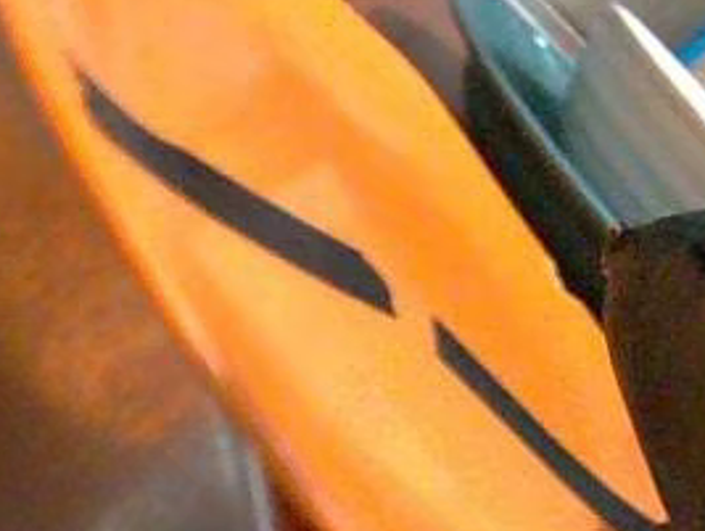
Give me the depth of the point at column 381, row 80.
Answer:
30 cm.
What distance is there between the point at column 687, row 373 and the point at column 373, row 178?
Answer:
18 cm.
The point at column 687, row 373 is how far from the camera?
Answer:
9 cm.
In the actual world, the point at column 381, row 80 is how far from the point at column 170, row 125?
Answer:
12 cm.
